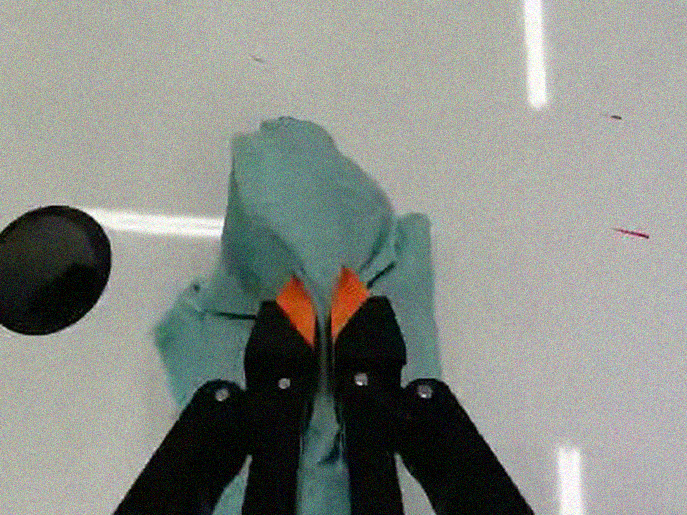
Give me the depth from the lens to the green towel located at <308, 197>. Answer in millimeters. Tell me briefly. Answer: That's 182mm.
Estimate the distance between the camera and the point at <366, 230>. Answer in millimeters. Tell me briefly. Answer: Its depth is about 188mm.
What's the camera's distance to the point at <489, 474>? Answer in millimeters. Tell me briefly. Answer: Roughly 106mm from the viewpoint.
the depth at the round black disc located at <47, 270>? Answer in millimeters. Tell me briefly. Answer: Close to 268mm.
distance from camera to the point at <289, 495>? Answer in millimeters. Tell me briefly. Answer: About 101mm.
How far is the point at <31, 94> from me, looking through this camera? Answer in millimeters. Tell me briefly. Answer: It's 293mm away.
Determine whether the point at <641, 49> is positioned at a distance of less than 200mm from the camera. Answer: Nope.
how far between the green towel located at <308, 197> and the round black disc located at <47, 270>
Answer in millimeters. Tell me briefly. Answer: Approximately 206mm.
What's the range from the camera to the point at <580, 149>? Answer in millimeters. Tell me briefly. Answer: It's 307mm away.
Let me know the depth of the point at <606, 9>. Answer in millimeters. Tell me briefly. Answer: Maybe 329mm.
